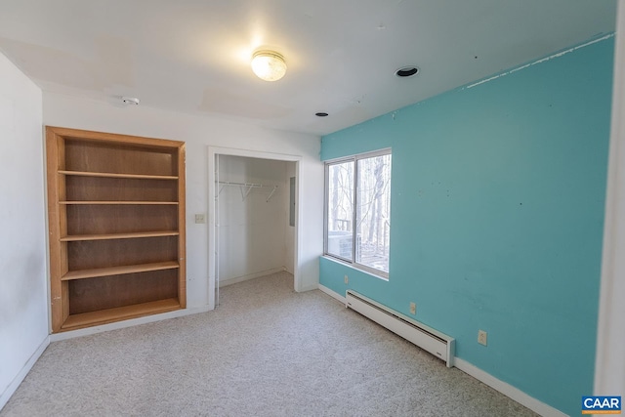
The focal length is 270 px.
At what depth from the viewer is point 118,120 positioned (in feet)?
9.10

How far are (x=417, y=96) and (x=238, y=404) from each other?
111 inches

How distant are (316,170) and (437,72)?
2.26 metres

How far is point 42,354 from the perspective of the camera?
2379mm

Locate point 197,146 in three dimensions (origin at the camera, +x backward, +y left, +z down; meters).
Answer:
(-3.18, 1.35, -0.72)

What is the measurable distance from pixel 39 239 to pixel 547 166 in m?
4.03

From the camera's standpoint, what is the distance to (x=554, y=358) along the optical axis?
5.73 feet

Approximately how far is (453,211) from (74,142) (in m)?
3.76

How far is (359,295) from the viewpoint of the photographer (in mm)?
3271

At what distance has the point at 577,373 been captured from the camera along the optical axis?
5.41 feet

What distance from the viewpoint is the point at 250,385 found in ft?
6.72

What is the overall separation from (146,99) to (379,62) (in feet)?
7.24

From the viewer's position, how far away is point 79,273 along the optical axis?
2.74 metres

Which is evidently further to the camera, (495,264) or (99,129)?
(99,129)

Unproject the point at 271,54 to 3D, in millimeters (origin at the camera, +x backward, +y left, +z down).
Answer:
(-1744, 261, -993)

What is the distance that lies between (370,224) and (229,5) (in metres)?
2.59

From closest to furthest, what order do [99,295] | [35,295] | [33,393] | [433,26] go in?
[433,26], [33,393], [35,295], [99,295]

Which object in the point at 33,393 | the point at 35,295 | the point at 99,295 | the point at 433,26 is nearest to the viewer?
the point at 433,26

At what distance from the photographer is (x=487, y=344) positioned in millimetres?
2082

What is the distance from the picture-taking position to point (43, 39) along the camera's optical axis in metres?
1.65

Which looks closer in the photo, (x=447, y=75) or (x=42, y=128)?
(x=447, y=75)

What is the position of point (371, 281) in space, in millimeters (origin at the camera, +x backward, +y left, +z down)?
(-3162, -689, 855)

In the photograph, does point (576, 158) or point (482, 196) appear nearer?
point (576, 158)
